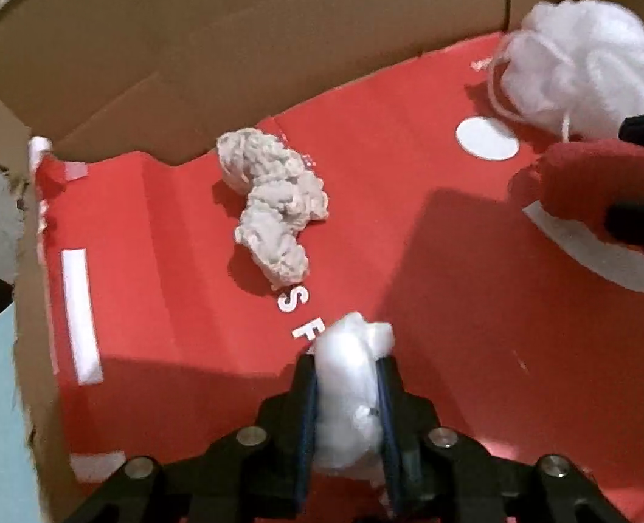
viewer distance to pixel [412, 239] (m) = 0.147
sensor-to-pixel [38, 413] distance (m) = 0.079
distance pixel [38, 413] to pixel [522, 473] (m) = 0.129
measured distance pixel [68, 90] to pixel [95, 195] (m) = 0.053
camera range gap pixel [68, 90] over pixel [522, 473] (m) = 0.062
